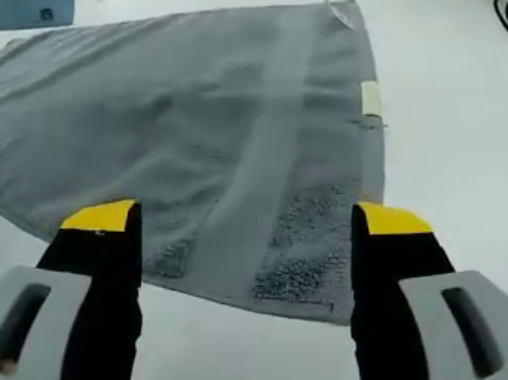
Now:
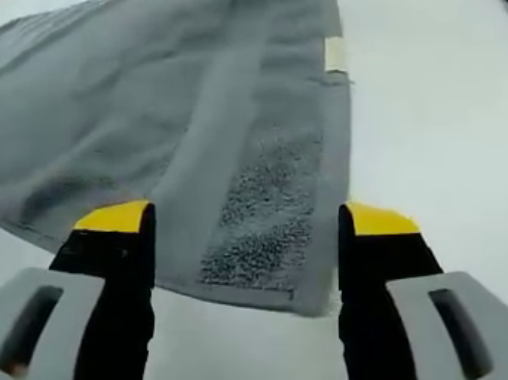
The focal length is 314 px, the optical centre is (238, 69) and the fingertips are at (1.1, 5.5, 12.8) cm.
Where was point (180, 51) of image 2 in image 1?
[225, 84]
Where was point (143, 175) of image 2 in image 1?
[196, 200]
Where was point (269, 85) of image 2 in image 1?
[312, 125]
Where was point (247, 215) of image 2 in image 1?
[295, 240]
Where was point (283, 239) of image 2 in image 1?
[326, 261]
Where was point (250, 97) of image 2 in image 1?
[295, 135]
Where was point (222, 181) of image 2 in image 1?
[271, 209]
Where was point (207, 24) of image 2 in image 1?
[249, 58]
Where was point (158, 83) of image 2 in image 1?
[205, 115]
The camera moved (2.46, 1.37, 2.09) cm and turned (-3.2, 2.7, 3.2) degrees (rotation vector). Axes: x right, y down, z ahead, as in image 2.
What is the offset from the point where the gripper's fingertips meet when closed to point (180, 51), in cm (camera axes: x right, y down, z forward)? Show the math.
Same point in image 1: (225, 84)
Lens distortion: small
Without the rotation = (225, 84) rotated by (3.2, -2.7, -3.2) degrees = (211, 68)
Disparity in x = 211 - 180 = 31 px
Pixels from centre = 211 - 238 = -27 px
Depth = (focal length × move right - pixels from centre × move ahead) / disparity = (314 × 2.46 - (-27) × 2.09) / 31 = (772.44 - (-56.43)) / 31 = 828.87 / 31 = 26.7 cm
Right of the camera = (x - centre x) × depth / focal length = (180 - 238) × 26.7 / 314 = -4.9 cm
Down from the camera = (y - centre y) × depth / focal length = (51 - 69) × 26.7 / 314 = -1.5 cm
From the fingertips = (right, down, depth) - fingertips = (-4.9, -1.5, 26.7) - (1.1, 5.5, 12.8) = (-6.0, -7.0, 13.9) cm
Between the fingers? no
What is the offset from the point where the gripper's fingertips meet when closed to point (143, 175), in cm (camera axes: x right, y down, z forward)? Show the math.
Same point in image 1: (196, 200)
Lens distortion: too large to triangulate
Depth ≈ 16.8 cm
Right of the camera ≈ -5.5 cm
Down from the camera ≈ 6.2 cm
From the fingertips = (right, down, depth) - fingertips = (-5.5, 6.2, 16.8) - (1.1, 5.5, 12.8) = (-6.6, 0.7, 4.0) cm
Between the fingers? no
